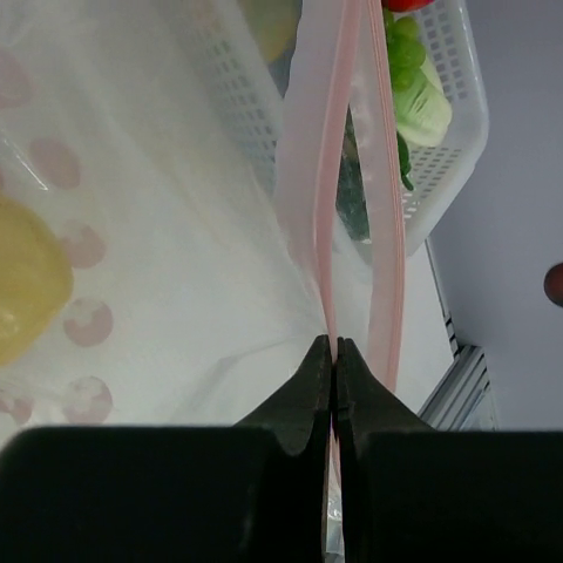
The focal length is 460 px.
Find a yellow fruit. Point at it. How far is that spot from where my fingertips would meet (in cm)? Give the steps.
Where the fingertips would meet: at (337, 345), depth ≈ 14.9 cm
Yellow fruit: at (19, 275), depth ≈ 25.5 cm
Ahead = object depth − fingertip depth = 25.5 − 14.9 = 10.6 cm
Right of the fingertips ≈ -18.1 cm
Down from the fingertips ≈ -2.5 cm
Straight-line distance = √(ahead² + right² + down²) = √(10.6² + (-18.1)² + (-2.5)²) = 21.1 cm
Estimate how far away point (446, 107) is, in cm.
42.6
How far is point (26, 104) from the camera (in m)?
0.252
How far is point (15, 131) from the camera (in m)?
0.250
